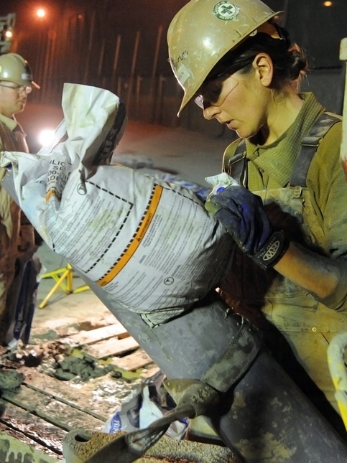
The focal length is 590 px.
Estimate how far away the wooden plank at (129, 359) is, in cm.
444.9
